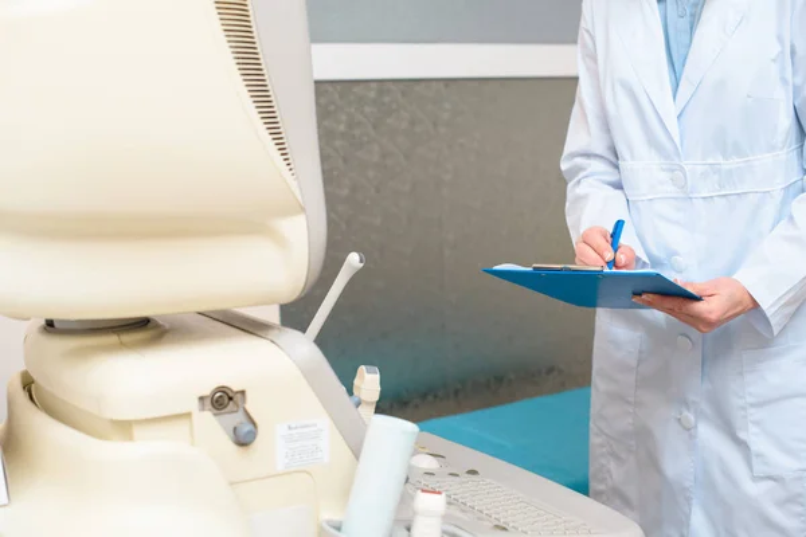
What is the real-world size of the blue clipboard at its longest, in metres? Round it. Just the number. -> 0.3
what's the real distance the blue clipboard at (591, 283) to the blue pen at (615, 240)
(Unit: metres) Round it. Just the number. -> 0.2
